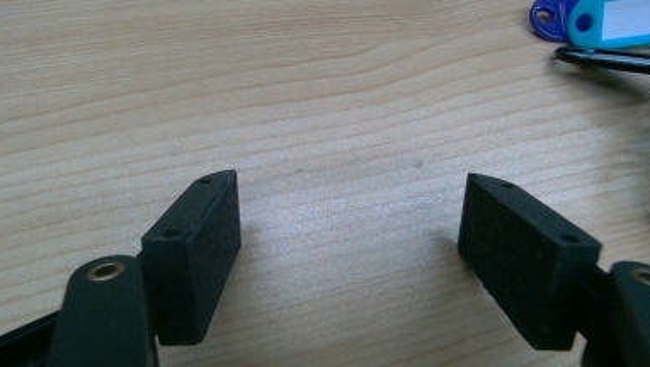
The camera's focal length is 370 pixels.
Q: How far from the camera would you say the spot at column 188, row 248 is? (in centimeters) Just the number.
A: 6.3
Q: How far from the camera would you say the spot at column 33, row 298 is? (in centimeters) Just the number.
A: 9.7
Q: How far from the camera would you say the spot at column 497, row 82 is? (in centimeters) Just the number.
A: 14.0
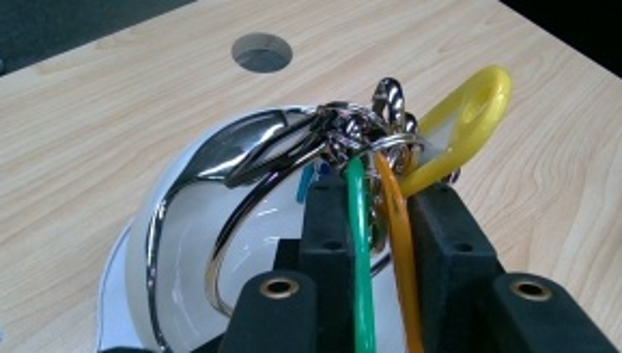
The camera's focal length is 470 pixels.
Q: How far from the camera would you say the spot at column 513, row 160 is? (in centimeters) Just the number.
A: 35.0
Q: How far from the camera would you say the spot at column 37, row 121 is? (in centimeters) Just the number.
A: 32.4
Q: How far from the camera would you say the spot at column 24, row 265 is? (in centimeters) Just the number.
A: 26.4
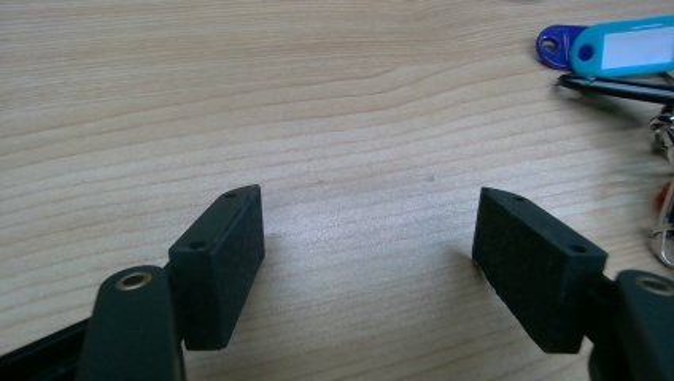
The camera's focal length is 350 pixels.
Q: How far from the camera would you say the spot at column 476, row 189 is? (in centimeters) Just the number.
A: 12.0
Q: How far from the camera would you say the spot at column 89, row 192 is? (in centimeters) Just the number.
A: 11.5
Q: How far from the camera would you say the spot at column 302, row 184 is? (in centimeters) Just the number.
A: 11.9
